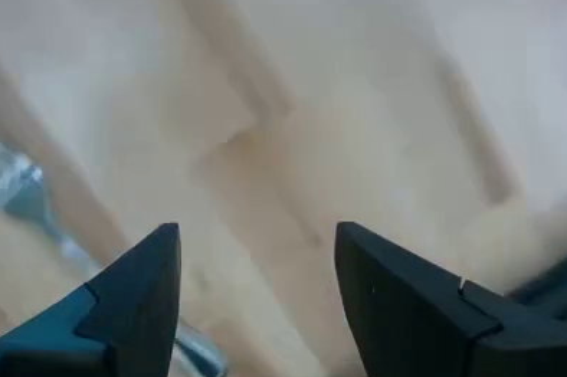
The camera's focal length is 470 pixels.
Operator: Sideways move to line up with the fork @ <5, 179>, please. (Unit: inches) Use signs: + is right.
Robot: -4.4
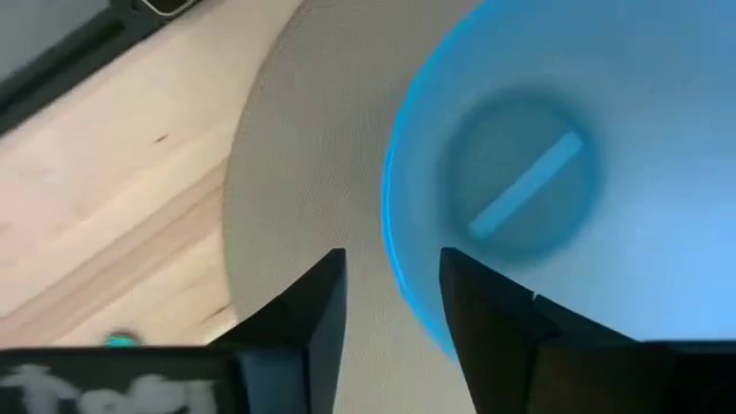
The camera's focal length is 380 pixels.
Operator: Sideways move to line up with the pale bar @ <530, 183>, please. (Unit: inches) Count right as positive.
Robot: 3.1
